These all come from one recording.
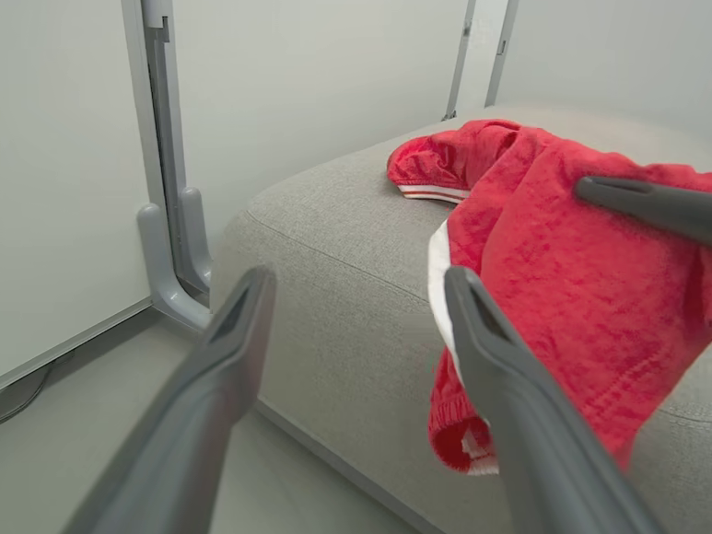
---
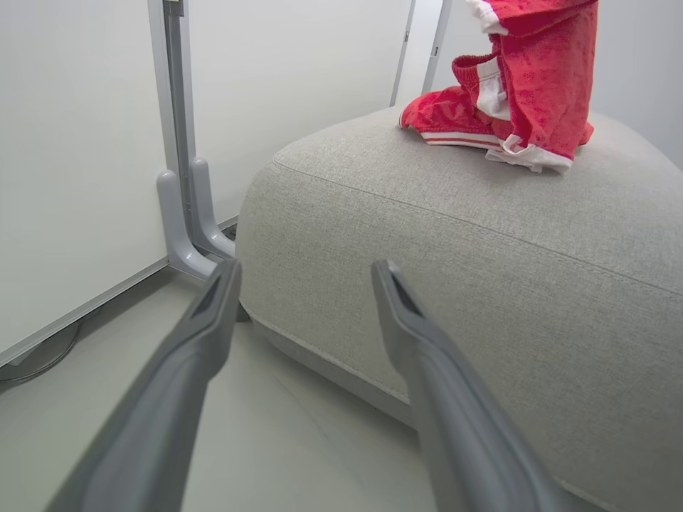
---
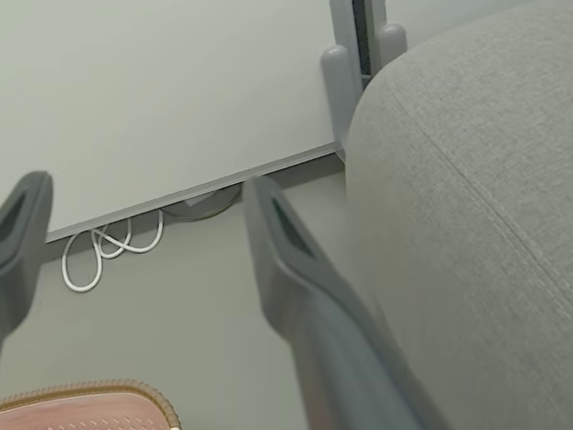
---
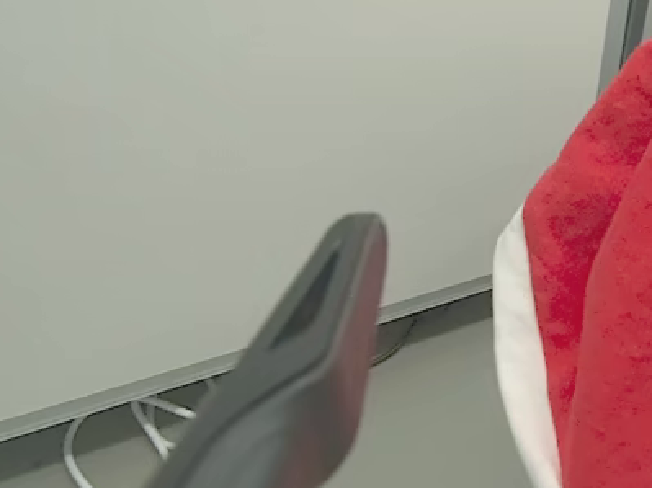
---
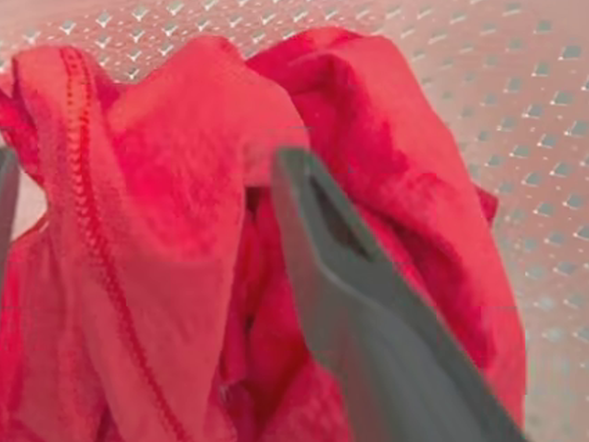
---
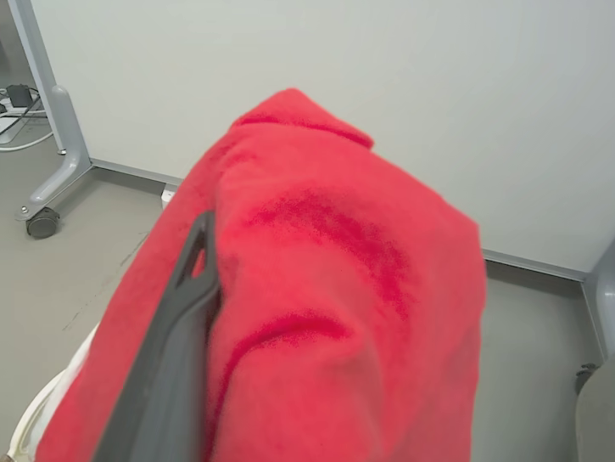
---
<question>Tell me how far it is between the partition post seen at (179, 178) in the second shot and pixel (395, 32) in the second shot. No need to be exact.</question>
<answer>1032 millimeters.</answer>
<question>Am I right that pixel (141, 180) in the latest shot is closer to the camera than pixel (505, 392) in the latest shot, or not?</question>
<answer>No.</answer>
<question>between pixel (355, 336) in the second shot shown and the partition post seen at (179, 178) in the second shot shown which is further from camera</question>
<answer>The partition post seen at (179, 178) in the second shot shown.</answer>
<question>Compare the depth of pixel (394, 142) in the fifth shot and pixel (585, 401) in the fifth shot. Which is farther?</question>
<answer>Pixel (585, 401) in the fifth shot.</answer>
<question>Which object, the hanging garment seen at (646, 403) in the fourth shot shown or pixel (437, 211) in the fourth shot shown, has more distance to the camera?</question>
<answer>Pixel (437, 211) in the fourth shot shown.</answer>
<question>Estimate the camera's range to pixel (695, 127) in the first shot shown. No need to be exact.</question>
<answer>1078 millimeters.</answer>
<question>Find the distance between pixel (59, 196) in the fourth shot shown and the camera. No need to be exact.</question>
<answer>657 millimeters.</answer>
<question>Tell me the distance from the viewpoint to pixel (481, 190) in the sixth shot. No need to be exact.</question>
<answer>638 millimeters.</answer>
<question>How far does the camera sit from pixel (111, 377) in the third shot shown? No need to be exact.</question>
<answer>644 millimeters.</answer>
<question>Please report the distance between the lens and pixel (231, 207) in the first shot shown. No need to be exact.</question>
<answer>850 millimeters.</answer>
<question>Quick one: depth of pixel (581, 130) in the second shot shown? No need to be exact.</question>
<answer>379 millimeters.</answer>
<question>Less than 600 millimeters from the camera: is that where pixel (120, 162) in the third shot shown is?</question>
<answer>No.</answer>
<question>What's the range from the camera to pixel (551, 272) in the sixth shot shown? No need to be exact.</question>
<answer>705 millimeters.</answer>
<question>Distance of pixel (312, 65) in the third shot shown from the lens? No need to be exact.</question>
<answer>710 millimeters.</answer>
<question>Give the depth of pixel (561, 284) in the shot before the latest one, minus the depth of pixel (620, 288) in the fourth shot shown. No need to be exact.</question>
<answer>114 millimeters.</answer>
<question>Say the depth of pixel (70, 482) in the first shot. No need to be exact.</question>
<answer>573 millimeters.</answer>
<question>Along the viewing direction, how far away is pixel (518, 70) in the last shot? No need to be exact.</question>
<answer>517 millimeters.</answer>
